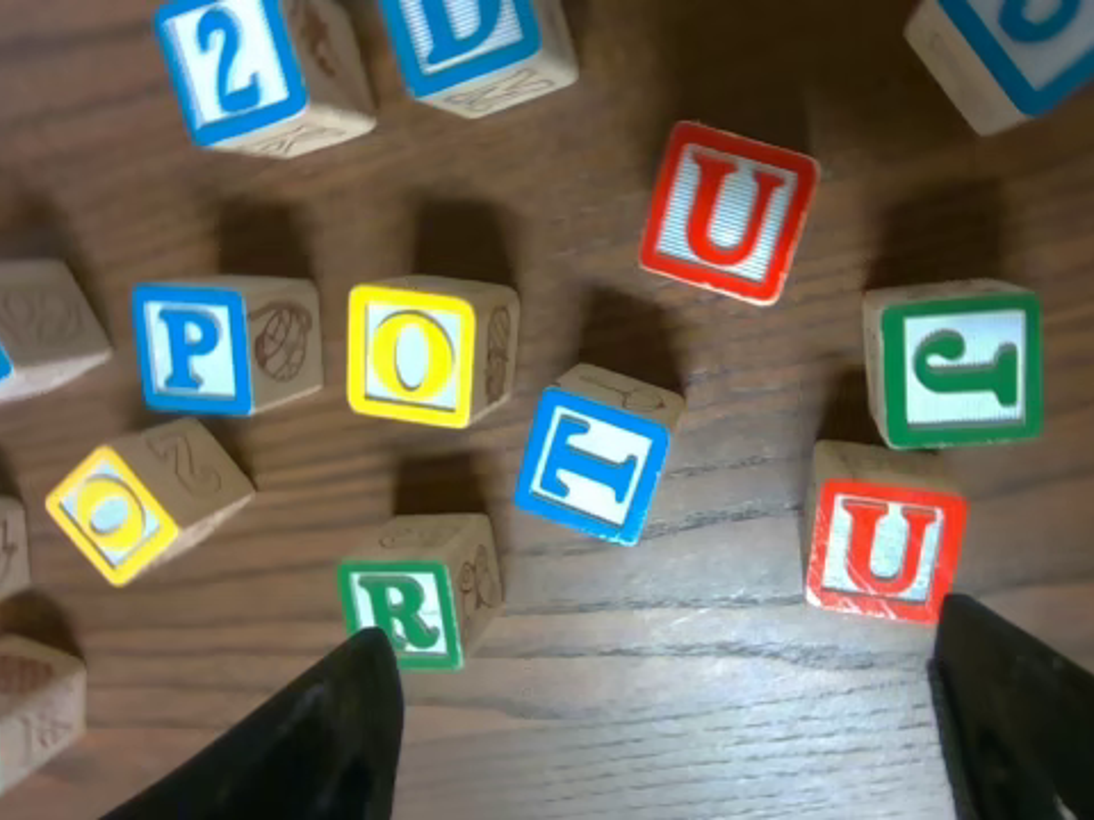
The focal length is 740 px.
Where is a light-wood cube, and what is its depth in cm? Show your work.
Pixel: (420, 588)
Edges: (340, 592), (502, 592)
Apparent span = 502 − 340 = 162 px
True span ≈ 4.2 cm
Distance = focal length × true span / apparent span = 740 × 4.2 / 162 = 19.2 cm
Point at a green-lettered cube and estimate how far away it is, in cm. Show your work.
Pixel: (953, 331)
Edges: (950, 284), (958, 445)
Apparent span = √((958 − 950)² + (445 − 284)²) = 161 px
True span ≈ 3.3 cm
Distance = focal length × true span / apparent span = 740 × 3.3 / 161 = 15.2 cm
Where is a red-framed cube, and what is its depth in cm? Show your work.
Pixel: (735, 183)
Edges: (706, 287), (749, 140)
Apparent span = √((749 − 706)² + (287 − 140)²) = 153 px
True span ≈ 3.0 cm
Distance = focal length × true span / apparent span = 740 × 3.0 / 153 = 14.5 cm
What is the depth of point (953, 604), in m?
0.09
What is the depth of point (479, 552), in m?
0.20
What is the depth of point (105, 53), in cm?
19.3
